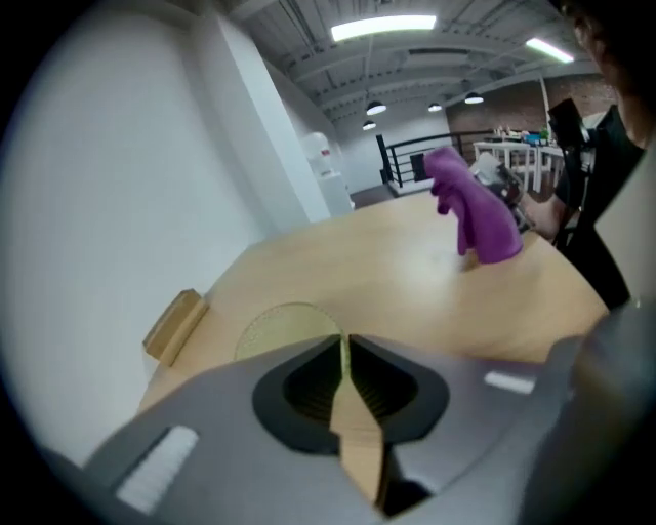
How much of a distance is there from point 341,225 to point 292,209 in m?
0.537

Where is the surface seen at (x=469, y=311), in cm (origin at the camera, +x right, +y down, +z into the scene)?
(17.3, 6.6, 15.7)

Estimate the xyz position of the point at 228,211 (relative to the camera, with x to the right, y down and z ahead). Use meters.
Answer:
(-0.512, -0.230, 0.630)

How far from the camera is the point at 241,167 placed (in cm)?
71.5

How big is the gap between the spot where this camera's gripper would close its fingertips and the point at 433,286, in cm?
17.0

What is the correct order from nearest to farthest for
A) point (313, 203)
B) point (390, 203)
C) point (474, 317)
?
1. point (474, 317)
2. point (390, 203)
3. point (313, 203)

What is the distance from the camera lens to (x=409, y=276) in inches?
9.48

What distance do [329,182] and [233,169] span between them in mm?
888

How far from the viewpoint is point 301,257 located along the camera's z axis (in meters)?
0.417

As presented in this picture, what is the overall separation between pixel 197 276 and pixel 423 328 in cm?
68.7

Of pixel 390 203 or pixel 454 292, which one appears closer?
pixel 454 292

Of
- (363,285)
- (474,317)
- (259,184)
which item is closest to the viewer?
(474,317)

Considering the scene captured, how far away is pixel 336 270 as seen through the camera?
321 mm

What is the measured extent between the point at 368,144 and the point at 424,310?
448.5 cm

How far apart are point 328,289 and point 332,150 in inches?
142.08

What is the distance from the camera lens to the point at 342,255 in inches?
13.99

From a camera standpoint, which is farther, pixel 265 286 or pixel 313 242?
pixel 313 242

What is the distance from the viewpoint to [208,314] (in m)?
0.351

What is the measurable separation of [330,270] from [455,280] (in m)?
0.233

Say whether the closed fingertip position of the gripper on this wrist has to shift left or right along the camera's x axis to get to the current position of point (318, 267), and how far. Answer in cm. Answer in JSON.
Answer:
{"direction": "left", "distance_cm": 4.9}

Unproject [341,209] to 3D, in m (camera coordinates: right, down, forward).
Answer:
(0.060, -0.504, 1.499)

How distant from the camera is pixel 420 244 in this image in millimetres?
292

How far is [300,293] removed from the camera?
0.302 m

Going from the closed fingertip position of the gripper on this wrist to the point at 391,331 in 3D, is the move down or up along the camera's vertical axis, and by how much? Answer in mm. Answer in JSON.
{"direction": "down", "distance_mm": 38}

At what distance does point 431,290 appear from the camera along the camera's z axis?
0.205m

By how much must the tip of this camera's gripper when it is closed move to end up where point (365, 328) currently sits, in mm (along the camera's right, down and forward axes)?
(32, 40, 88)
